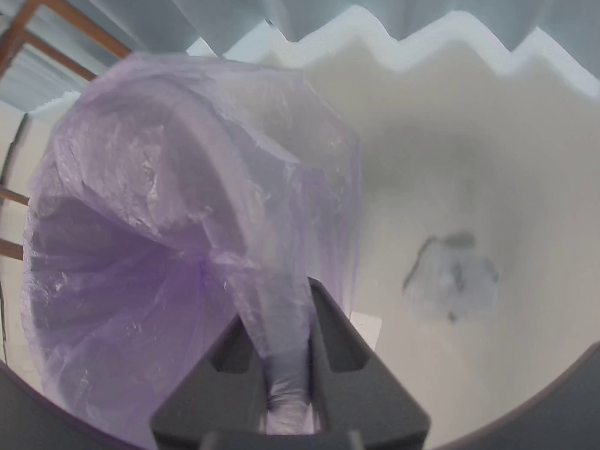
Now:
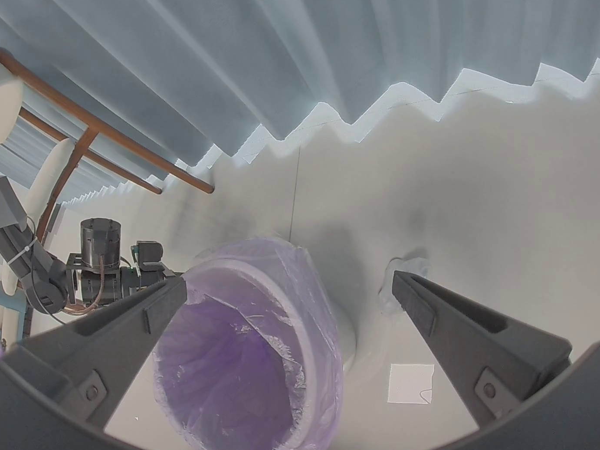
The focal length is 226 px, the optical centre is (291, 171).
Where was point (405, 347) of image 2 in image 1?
[419, 348]
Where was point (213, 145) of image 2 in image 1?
[199, 39]
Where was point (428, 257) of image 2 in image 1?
[474, 247]
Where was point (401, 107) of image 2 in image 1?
[460, 45]
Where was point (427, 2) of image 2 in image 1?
out of view
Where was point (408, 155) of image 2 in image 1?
[465, 105]
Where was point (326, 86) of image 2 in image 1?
out of view
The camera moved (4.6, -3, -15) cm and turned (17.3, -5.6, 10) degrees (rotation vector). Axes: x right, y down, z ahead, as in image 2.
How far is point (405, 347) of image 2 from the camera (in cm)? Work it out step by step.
In image 1: (419, 348)
Lens distortion: too large to triangulate
Estimated depth ≈ 28.0 cm
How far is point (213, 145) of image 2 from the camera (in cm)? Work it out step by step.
In image 1: (199, 39)
Lens distortion: too large to triangulate
Estimated depth ≈ 69.3 cm
